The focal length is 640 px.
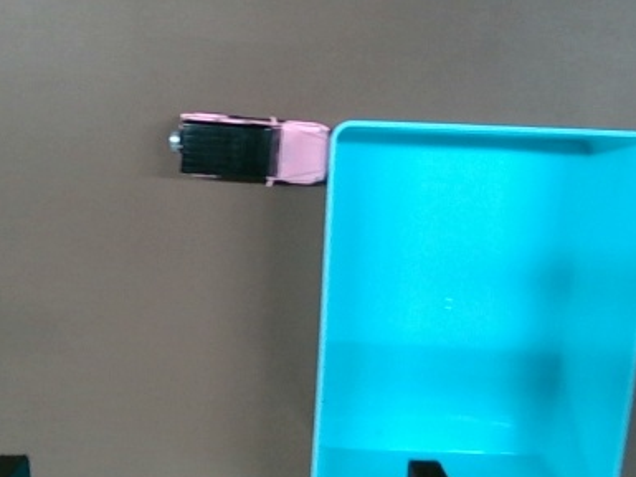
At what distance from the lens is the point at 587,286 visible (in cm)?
58.2

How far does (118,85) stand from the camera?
53.5 centimetres

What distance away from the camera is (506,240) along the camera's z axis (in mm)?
578

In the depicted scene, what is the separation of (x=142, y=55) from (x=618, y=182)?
408 mm

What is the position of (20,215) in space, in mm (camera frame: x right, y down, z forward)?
(-268, -21, 554)

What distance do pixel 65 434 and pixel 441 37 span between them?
50.2 centimetres

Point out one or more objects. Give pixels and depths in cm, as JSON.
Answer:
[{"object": "empty teal bin", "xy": [478, 319], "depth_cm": 59.3}, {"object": "pink jeep toy", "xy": [246, 151], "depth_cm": 51.3}]

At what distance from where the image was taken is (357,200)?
0.566 metres

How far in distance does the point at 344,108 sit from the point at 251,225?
0.424ft

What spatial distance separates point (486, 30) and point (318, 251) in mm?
233

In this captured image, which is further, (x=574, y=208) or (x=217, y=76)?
(x=574, y=208)

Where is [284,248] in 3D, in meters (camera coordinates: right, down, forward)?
(-0.030, 0.009, 0.571)

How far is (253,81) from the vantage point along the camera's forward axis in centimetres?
53.9

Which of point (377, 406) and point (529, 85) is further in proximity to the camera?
point (377, 406)

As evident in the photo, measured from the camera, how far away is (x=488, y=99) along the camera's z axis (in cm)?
55.1

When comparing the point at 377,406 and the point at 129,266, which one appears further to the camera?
the point at 377,406

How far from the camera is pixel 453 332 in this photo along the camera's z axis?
59.5 centimetres

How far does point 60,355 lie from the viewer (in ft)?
1.914
